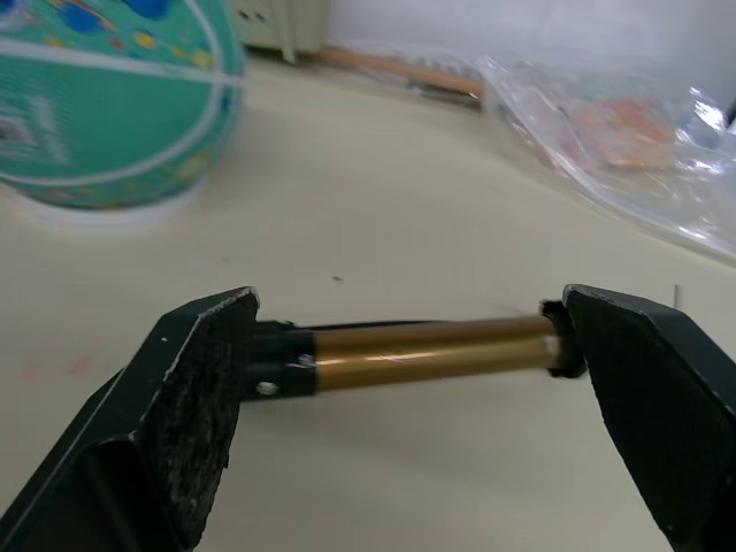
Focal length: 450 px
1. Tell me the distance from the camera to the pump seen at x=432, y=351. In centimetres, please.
19.7 cm
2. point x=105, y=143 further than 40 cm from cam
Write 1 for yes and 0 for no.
0
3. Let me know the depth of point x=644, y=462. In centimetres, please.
7.3 cm
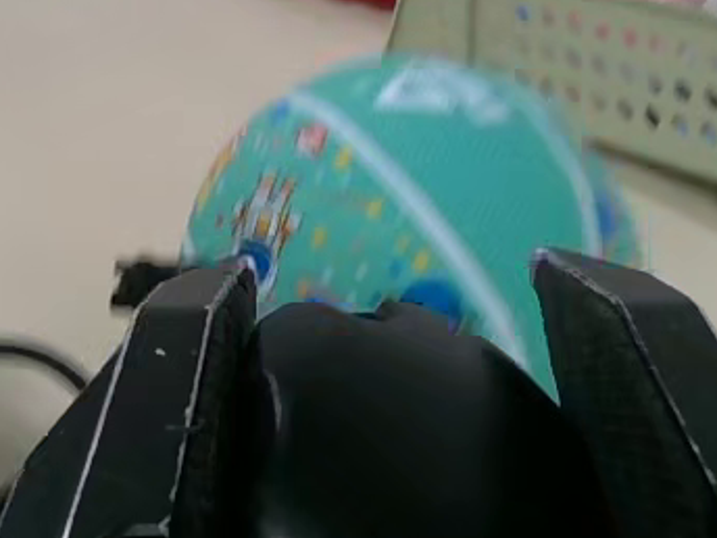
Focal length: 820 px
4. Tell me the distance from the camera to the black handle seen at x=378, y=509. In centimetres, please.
6.8 cm
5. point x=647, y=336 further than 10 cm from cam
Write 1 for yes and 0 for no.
0
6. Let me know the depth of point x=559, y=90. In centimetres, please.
53.4 cm
